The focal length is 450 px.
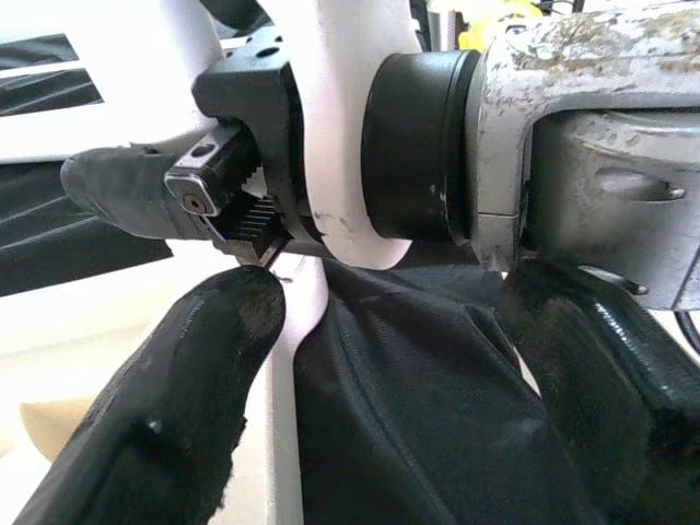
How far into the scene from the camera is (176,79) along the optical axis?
10.2 centimetres

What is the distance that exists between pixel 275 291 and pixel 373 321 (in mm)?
106

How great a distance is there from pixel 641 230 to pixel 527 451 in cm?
11.9

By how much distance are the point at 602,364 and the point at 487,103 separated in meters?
0.047

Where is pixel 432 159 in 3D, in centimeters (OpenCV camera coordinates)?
(1.5, -2.0, 8.5)

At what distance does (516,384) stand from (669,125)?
0.452 ft

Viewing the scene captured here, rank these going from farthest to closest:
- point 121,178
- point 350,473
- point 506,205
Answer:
point 350,473 > point 121,178 > point 506,205

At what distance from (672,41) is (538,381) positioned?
60mm

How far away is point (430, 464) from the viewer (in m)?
0.167

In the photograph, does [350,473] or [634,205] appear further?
[350,473]

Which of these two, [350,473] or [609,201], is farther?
[350,473]

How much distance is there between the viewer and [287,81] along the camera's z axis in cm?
8.5

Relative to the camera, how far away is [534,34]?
7.8cm

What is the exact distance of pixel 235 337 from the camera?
0.079 m

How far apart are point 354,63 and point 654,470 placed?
0.260ft

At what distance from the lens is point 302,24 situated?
2.91 inches

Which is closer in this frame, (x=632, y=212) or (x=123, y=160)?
(x=632, y=212)

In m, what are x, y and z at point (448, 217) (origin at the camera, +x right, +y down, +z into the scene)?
(0.019, -0.009, 0.090)

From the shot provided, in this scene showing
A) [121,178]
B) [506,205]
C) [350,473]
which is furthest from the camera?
[350,473]

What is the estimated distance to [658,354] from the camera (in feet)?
0.197

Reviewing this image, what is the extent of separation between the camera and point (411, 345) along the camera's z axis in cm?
19.6

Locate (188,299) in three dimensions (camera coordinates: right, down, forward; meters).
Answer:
(-0.031, 0.007, 0.082)

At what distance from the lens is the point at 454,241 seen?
9.6 cm
